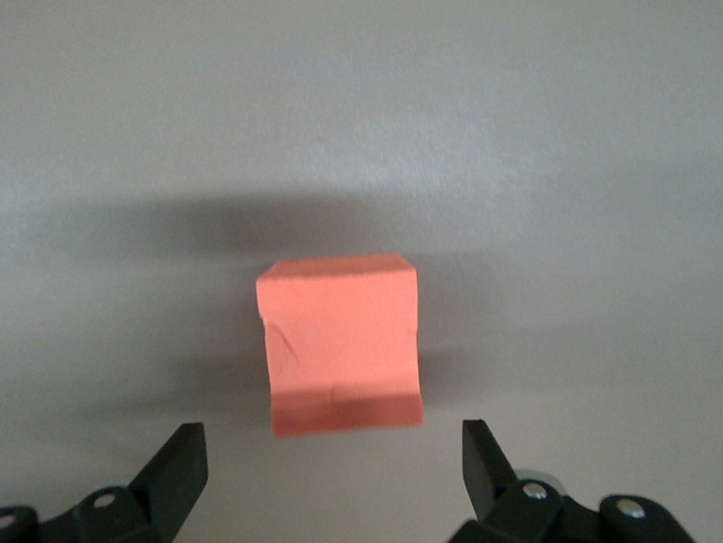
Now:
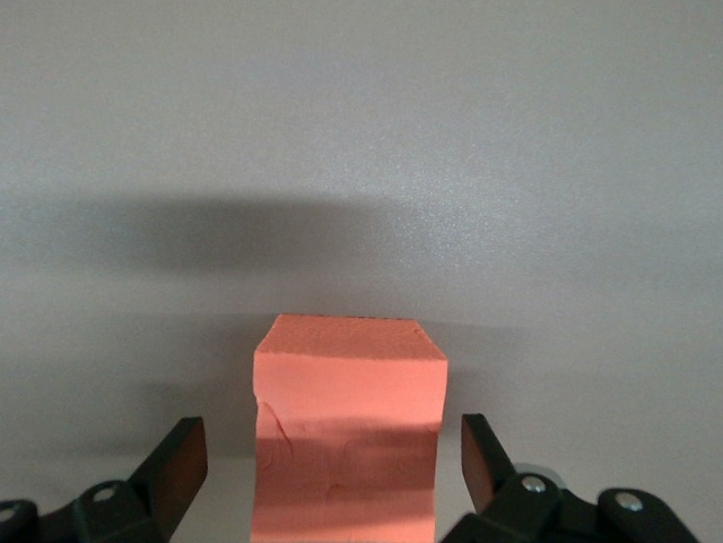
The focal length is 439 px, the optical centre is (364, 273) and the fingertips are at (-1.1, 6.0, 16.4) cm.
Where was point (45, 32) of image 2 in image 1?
[42, 34]
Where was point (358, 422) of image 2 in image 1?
[348, 330]
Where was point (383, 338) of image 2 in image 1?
[366, 265]
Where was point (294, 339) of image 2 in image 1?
[290, 273]
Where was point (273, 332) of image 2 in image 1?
[273, 271]
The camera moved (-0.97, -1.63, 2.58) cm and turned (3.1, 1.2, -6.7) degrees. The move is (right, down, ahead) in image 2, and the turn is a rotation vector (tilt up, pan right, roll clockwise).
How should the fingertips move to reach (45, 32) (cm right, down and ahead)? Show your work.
Match in image 1: (42, 34)
Lens distortion: small
Corrected for the turn = (42, 34) rotated by (-3.1, -1.2, 6.7) degrees = (66, 25)
Shift in x = 66 − 45 = 21 px
Pixels from centre = 66 − 364 = -298 px
Depth = (focal length × move right − pixels from centre × move ahead) ÷ shift = (439 × (-0.97) − (-298) × 2.58) ÷ 21 = (-425.83 − (-768.84)) ÷ 21 = 343.01 ÷ 21 = 16.3 cm
Right of the camera ≈ -12.0 cm
Down from the camera ≈ -9.0 cm
Offset = (right, down, depth) − fingertips = (-12.0, -9.0, 16.3) − (-1.1, 6.0, 16.4) = (-10.9, -15.0, -0.1) cm
Would closing now pinch that exact spot? no
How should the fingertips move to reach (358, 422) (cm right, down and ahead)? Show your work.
Match in image 1: (348, 330)
Lens distortion: small
Corrected for the turn = (348, 330) rotated by (-3.1, -1.2, 6.7) degrees = (331, 352)
Shift in y = 352 − 422 = -70 px
Pixels from centre = 352 − 273 = 79 px
Depth = (focal length × move down − pixels from centre × move ahead) ÷ shift = (439 × (-1.63) − 79 × 2.58) ÷ (-70) = (-715.57 − 203.82) ÷ (-70) = -919.39 ÷ (-70) = 13.1 cm
Right of the camera = (x − centre x) × depth ÷ focal length = (358 − 364) × 13.1 ÷ 439 = -0.2 cm
Down from the camera = (y − centre y) × depth ÷ focal length = (422 − 273) × 13.1 ÷ 439 = 4.4 cm
Offset = (right, down, depth) − fingertips = (-0.2, 4.4, 13.1) − (-1.1, 6.0, 16.4) = (0.9, -1.6, -3.3) cm
Would closing now pinch that exact spot? no
